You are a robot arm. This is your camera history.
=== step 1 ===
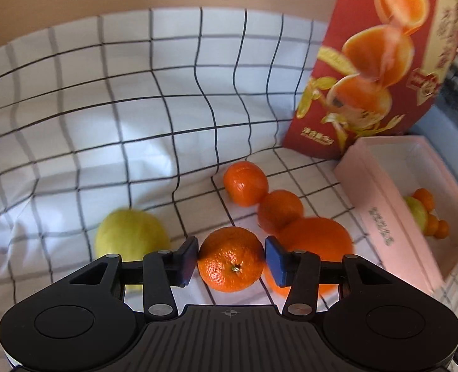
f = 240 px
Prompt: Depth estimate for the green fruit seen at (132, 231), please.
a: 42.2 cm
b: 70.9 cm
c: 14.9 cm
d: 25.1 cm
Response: c

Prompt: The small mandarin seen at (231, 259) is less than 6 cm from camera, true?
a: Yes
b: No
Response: b

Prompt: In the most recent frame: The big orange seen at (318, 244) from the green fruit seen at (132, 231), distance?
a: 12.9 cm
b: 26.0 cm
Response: a

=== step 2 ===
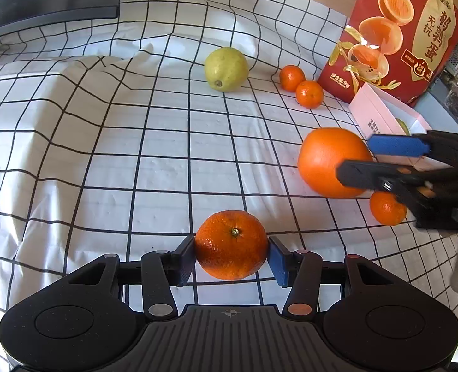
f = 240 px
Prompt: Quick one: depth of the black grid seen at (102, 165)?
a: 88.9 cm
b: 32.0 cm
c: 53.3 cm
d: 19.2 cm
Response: d

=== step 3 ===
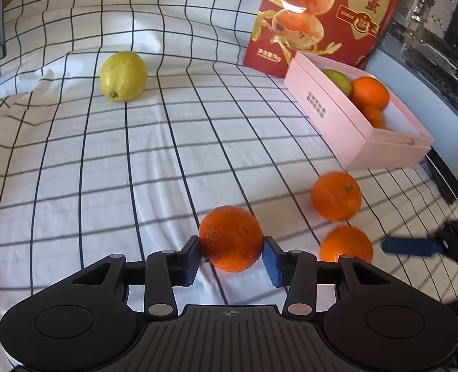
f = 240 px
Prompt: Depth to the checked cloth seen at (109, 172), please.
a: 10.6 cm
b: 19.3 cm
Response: b

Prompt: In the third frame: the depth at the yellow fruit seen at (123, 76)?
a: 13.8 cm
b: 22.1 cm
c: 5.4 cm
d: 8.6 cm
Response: b

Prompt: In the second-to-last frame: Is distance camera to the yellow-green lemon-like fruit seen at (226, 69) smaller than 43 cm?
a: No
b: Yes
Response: b

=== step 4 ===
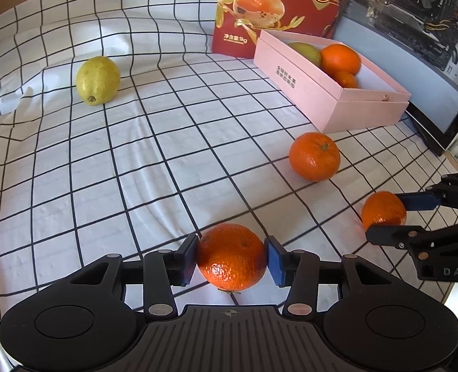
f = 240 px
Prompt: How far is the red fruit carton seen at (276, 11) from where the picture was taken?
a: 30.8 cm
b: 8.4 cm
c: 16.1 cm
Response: a

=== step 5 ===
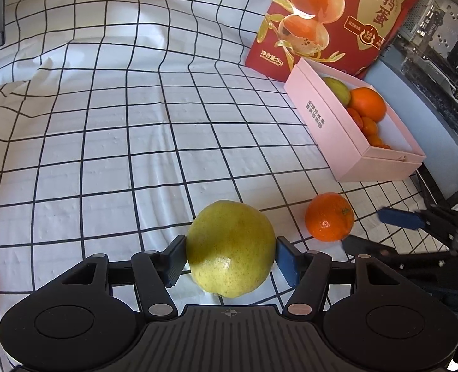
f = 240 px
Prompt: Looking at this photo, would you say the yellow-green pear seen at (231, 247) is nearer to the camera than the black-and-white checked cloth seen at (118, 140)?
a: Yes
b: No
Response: a

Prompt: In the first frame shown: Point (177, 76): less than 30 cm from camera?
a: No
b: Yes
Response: b

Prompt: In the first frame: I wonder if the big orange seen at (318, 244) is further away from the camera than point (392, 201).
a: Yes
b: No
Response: b

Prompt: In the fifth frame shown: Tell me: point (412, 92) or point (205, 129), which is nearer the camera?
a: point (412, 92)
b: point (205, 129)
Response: b

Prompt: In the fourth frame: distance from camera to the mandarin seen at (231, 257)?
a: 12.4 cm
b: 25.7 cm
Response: a

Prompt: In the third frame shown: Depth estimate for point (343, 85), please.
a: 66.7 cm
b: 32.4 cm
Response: b

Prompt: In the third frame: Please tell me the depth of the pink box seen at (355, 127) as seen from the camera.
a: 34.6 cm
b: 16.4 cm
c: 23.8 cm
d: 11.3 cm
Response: c

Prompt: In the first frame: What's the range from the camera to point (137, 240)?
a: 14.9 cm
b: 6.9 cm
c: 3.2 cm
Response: a

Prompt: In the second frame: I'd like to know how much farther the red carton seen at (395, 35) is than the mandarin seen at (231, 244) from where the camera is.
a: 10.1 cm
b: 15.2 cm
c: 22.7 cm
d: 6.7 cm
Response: b

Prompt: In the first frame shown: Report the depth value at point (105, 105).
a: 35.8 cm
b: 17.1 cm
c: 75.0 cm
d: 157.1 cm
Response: b

